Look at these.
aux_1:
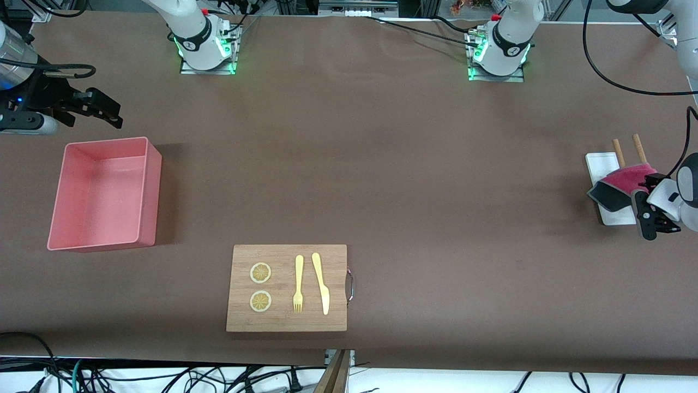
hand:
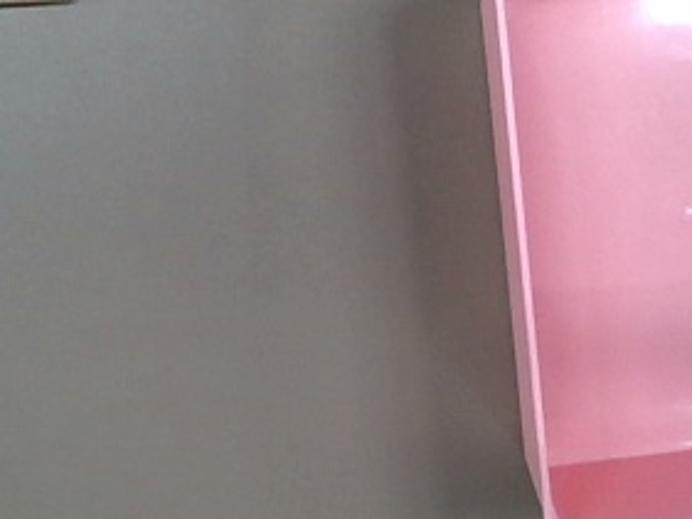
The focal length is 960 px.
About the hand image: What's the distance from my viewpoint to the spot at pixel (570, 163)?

58.0 centimetres

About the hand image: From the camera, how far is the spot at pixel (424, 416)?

60.2 centimetres

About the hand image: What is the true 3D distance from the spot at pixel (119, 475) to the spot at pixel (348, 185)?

23.5 centimetres

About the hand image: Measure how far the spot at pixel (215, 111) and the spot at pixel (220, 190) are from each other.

4.7 centimetres

